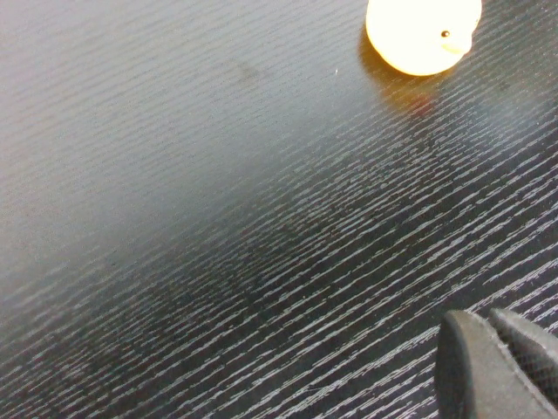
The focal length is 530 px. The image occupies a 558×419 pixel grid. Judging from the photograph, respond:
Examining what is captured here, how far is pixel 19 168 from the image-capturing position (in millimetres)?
233

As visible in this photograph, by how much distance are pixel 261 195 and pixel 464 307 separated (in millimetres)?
95

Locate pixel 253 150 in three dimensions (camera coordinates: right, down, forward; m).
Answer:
(-0.012, -0.029, 0.236)

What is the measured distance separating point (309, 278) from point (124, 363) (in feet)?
0.262

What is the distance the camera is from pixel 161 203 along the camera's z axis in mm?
227

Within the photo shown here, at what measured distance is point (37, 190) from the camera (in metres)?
0.229

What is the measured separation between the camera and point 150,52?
25.2 centimetres

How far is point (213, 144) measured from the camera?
0.777ft

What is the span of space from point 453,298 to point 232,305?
9.0cm

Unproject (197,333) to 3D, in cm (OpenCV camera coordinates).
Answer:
(-3.3, 4.7, 21.0)

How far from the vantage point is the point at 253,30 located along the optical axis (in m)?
0.257

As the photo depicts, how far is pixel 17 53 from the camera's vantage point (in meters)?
0.251

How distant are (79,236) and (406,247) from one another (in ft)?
0.449

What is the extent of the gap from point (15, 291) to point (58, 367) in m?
0.036

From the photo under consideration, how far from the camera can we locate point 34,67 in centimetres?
24.9

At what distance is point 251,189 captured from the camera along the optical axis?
0.755 feet

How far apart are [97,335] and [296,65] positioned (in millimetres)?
148

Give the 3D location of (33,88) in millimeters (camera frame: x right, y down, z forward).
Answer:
(-113, -58, 245)
